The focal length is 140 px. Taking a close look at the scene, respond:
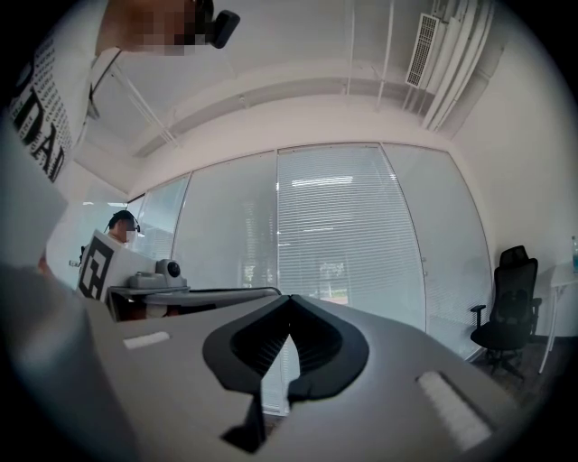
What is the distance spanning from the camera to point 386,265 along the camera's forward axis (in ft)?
2.744

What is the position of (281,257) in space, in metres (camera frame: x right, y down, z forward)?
(-0.064, 0.209, 0.964)

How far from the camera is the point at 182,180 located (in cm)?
140.5

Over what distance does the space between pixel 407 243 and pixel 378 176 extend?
24.36 inches

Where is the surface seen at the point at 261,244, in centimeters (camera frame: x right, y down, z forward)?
(-21.7, 11.7, 101.4)

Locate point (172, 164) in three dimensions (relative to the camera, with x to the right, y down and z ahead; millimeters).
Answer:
(-1791, -970, 1578)

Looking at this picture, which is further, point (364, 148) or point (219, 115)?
point (219, 115)

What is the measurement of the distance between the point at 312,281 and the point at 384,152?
139.8 centimetres

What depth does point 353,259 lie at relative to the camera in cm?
88.7

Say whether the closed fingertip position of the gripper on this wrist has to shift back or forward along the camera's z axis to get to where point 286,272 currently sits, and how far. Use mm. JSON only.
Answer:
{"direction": "forward", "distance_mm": 822}

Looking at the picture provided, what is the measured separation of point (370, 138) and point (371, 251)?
1.198 m

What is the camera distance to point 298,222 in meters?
1.023

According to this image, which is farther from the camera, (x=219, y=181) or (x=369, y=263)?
(x=219, y=181)

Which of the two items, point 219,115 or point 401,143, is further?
point 219,115

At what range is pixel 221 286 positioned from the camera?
3.147 ft

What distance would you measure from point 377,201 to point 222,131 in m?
2.114

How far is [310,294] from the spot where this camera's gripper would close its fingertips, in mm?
859

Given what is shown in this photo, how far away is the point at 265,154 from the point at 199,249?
1.113 meters

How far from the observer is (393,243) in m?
0.874

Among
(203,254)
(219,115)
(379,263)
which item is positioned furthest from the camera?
(219,115)

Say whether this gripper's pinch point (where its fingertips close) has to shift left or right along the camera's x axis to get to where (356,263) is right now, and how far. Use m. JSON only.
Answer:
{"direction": "right", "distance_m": 0.463}

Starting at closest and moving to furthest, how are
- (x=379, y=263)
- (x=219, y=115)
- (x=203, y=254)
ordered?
(x=379, y=263), (x=203, y=254), (x=219, y=115)

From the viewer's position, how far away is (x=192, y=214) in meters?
1.212

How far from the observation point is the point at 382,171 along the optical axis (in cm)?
105.9

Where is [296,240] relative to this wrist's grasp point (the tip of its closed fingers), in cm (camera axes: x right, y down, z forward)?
(5.4, 3.4, 87.8)

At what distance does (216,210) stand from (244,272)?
0.638 metres

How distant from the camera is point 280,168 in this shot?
120.5cm
